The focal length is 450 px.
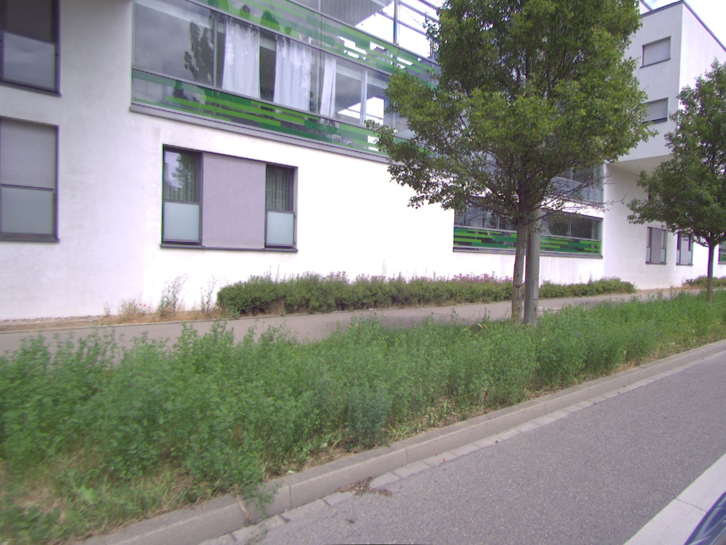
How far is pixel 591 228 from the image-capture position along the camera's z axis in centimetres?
2651

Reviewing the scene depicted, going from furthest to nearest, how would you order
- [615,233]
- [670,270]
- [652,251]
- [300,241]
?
[670,270] > [652,251] > [615,233] > [300,241]

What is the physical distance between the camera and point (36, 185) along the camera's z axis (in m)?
9.42

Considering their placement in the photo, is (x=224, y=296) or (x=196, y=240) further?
(x=196, y=240)

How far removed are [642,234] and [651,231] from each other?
182 cm

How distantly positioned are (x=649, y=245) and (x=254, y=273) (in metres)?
26.2

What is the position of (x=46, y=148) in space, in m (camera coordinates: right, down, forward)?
(-6.51, -2.45, 9.48)

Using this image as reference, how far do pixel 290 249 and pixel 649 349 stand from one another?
8872 mm

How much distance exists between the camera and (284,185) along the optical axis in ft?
42.4

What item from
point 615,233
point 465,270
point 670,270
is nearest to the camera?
point 465,270

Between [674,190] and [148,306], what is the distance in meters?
15.3

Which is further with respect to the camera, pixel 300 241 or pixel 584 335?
pixel 300 241

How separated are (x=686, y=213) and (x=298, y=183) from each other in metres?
12.7

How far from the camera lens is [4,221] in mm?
9015

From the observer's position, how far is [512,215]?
7.75 meters

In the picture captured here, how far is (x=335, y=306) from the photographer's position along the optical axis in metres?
12.0

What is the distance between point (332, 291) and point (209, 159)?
174 inches

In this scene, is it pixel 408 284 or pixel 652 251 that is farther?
pixel 652 251

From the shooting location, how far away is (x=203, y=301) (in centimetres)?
1029

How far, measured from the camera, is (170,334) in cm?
817

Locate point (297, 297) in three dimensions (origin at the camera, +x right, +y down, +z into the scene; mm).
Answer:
(-1599, 597, 11092)

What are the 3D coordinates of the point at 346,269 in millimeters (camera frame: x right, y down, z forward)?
(-501, -85, 13856)

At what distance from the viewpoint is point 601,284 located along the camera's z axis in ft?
67.9
